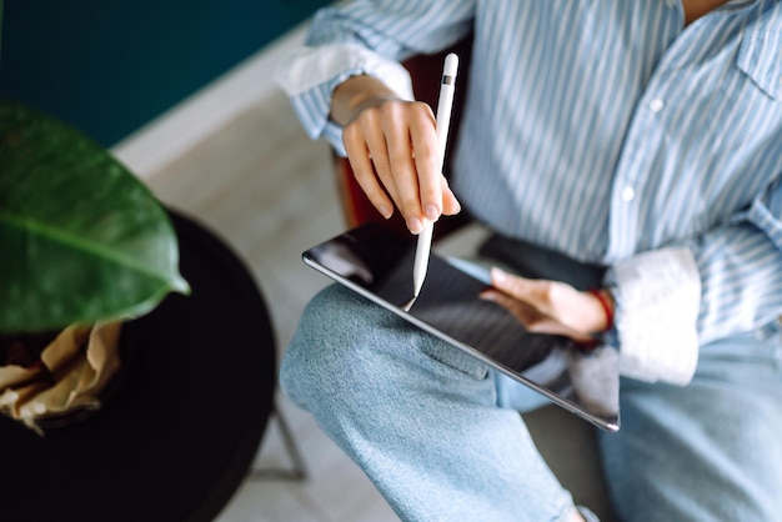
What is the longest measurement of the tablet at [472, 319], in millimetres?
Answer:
around 247 mm
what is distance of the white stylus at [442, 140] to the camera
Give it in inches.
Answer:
around 25.4 in
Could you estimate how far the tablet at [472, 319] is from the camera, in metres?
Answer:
around 0.738 m
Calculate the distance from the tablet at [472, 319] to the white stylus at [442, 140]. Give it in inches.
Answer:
around 6.2 in
